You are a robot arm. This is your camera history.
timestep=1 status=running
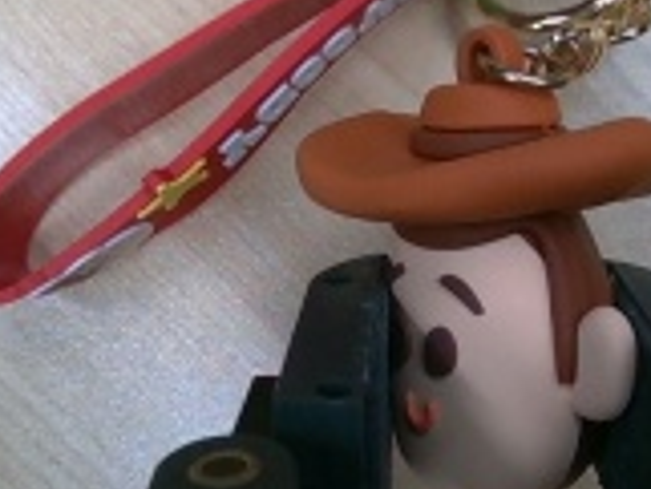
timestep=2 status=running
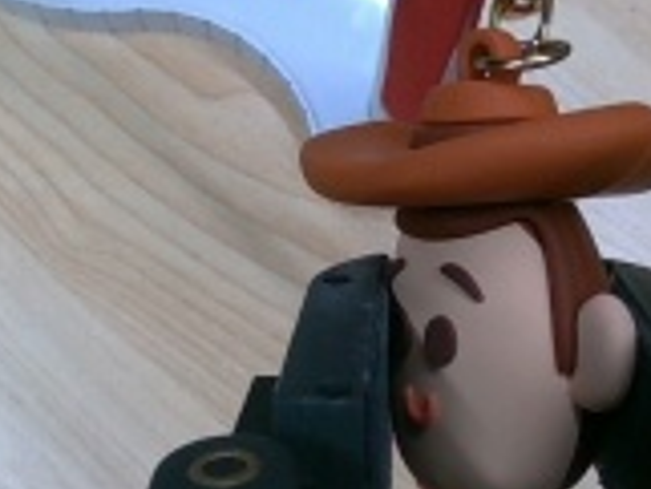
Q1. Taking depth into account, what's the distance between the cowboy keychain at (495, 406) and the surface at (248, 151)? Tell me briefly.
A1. Just about 20.5 cm.

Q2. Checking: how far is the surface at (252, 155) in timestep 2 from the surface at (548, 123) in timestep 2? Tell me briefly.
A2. Best guess: 20.4 cm.

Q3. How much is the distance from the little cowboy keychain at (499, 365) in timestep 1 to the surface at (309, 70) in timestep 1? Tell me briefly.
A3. It's about 4.0 cm.

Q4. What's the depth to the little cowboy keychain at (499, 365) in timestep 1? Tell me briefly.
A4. 8.4 cm from the camera.

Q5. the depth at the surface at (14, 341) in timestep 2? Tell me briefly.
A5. The depth is 27.3 cm.

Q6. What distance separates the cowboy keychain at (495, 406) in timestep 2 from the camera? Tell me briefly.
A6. 8.9 cm, roughly.

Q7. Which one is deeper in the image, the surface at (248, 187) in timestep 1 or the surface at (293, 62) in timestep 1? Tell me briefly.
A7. The surface at (248, 187) in timestep 1, by depth.

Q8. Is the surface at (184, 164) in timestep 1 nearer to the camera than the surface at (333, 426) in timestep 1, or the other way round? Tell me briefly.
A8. The surface at (333, 426) in timestep 1 is in front.

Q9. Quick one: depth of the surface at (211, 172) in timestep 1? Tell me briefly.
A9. Around 11.5 cm.

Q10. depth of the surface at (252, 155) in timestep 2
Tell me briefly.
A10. Looks like 28.5 cm.

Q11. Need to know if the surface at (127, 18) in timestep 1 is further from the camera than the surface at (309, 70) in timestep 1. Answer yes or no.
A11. Yes

